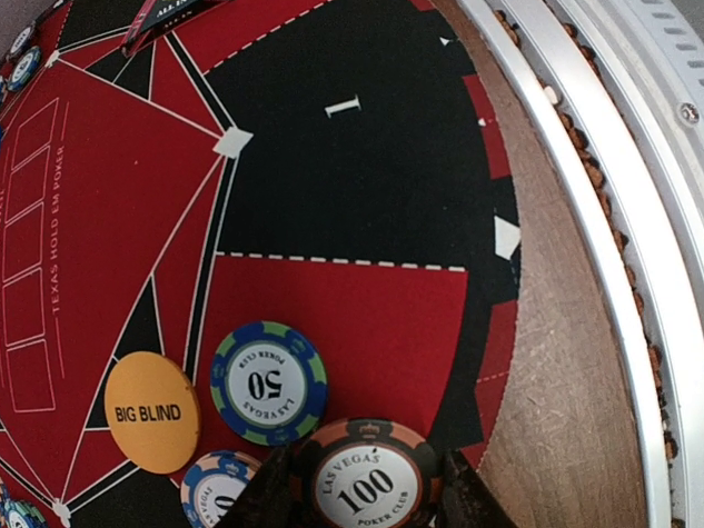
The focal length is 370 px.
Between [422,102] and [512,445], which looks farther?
[422,102]

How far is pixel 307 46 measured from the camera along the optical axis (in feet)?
0.464

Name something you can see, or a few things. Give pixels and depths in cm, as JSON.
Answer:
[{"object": "blue-and-cream chip", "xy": [217, 486], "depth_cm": 10.6}, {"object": "orange BIG BLIND disc", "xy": [150, 411], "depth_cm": 12.1}]

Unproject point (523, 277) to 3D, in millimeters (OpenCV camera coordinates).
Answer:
(56, 4, 114)

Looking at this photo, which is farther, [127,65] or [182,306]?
[127,65]

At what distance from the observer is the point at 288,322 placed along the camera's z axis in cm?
12.2

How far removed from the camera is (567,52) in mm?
124

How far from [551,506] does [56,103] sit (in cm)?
32.3

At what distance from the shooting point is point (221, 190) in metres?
0.135

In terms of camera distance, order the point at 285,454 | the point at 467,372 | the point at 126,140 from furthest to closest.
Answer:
the point at 126,140 → the point at 467,372 → the point at 285,454

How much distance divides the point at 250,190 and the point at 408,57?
8.1cm

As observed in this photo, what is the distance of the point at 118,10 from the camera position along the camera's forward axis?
0.177m

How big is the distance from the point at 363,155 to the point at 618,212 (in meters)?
0.098

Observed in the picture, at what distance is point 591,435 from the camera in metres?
0.101

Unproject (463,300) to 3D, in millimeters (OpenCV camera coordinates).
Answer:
(35, 12, 114)

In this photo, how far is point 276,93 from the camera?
139 mm

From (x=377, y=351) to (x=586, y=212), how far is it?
8.8 cm

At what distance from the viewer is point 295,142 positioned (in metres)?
0.133
